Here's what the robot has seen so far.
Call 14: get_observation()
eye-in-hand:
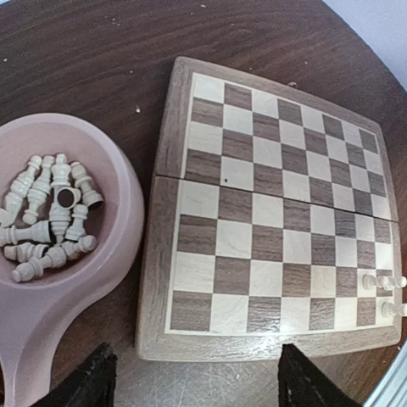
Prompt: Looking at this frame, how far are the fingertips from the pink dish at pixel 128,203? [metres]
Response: 0.123

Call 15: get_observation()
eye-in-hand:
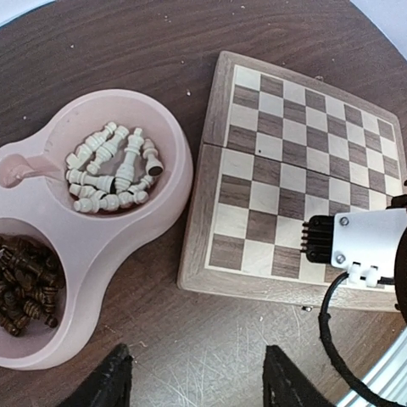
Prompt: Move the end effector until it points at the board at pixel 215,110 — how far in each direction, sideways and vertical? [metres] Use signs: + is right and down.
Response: (+0.017, -0.064)

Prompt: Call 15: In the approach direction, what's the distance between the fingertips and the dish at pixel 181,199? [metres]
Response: 0.178

